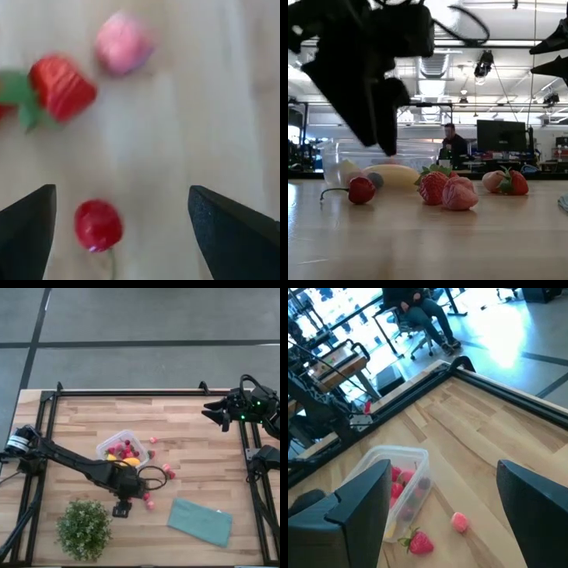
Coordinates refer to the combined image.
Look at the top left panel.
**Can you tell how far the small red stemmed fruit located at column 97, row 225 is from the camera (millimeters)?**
141 millimeters

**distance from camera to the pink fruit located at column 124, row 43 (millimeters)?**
141 millimeters

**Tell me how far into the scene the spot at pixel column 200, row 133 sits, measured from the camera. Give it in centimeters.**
17.0 centimeters

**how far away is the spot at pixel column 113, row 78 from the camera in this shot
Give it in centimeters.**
15.7 centimeters

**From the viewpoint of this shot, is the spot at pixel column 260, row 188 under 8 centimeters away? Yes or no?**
no

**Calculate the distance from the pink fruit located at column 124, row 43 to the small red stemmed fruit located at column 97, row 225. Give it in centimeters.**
9.3 centimeters

